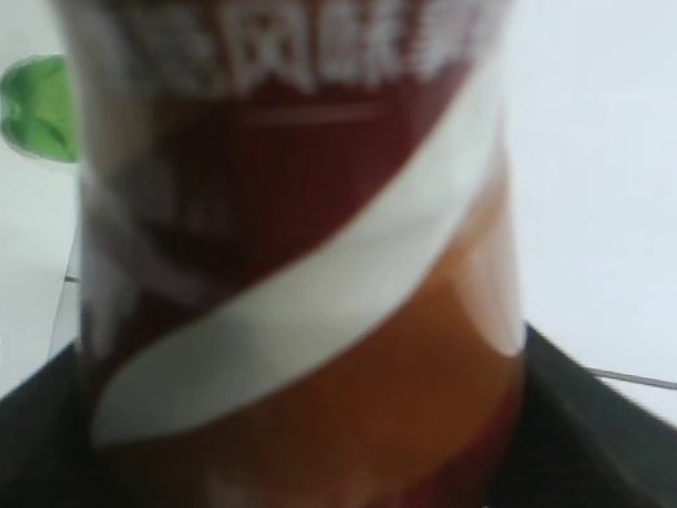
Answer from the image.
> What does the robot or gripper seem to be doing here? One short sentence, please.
It seems to be grasping or about to grasp the object right in front of the camera.
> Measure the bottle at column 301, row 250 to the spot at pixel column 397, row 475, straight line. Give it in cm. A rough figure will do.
3 cm
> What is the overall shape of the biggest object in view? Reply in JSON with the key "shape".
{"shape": "roughly cylindrical"}
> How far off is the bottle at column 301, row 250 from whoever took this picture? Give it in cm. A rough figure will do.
7 cm
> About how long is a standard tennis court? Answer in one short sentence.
A standard tennis court is about 23.8 metres (78 feet) long.
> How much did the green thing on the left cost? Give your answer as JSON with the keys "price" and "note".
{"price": null, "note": "The photo can't show what it cost."}
